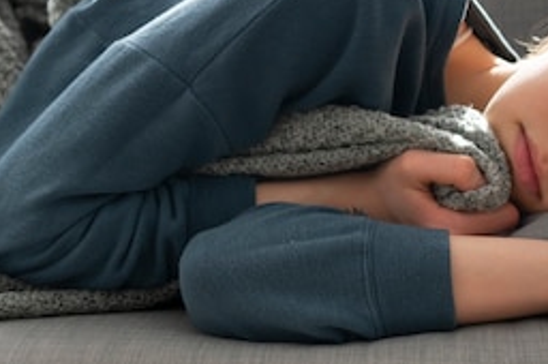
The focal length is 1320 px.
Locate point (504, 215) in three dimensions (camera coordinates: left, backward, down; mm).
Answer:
(-219, -1257, 31)

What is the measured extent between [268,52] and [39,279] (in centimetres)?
31

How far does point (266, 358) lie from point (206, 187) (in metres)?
0.26

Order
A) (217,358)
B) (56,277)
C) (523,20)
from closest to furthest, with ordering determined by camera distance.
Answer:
(217,358), (56,277), (523,20)

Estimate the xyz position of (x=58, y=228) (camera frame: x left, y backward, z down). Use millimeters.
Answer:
(195, -1202, 42)

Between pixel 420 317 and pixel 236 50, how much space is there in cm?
29

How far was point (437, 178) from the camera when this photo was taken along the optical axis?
4.01 feet

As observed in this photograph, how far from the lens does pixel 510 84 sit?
4.20 ft

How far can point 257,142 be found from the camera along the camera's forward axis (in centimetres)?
126

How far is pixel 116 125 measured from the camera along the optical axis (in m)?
1.18

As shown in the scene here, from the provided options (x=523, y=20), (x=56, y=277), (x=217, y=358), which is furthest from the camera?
(x=523, y=20)

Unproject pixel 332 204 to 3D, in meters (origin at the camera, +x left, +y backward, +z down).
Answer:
(-0.06, -1.28, 0.02)

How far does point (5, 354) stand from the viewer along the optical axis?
3.55ft

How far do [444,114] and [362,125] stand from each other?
99 millimetres

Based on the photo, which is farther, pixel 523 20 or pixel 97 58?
pixel 523 20

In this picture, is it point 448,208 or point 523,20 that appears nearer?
point 448,208

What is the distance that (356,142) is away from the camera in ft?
4.11

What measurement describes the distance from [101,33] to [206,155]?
21 cm

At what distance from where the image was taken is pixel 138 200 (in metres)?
1.23

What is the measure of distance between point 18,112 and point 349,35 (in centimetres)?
35

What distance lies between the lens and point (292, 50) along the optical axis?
3.98 ft

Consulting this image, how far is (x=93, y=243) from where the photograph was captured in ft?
3.98
